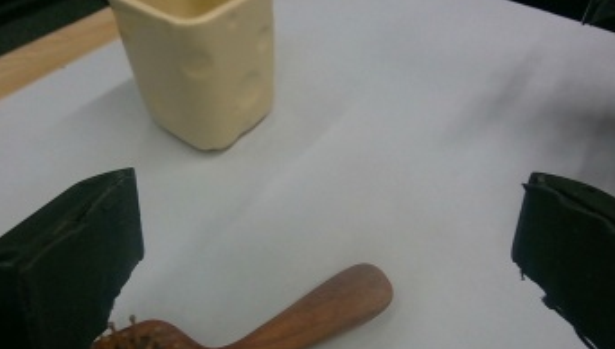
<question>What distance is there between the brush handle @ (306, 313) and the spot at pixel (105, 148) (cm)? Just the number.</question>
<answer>20.2</answer>
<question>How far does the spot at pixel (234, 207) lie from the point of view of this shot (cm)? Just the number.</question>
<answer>26.8</answer>
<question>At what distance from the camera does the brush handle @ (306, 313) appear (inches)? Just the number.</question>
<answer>8.1</answer>
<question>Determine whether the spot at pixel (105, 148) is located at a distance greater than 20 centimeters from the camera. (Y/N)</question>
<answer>Y</answer>
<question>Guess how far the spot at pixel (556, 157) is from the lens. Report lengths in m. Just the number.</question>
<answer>0.313</answer>
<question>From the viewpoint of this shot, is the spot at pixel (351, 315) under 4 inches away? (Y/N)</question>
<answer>N</answer>
